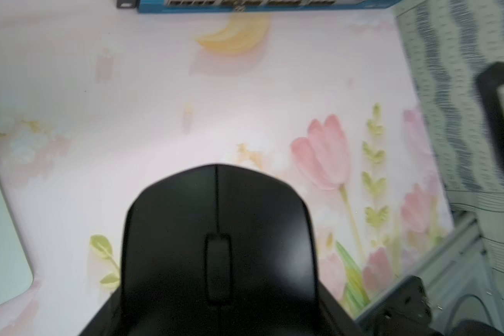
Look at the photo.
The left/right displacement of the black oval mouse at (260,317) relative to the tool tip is 11 millimeters right.
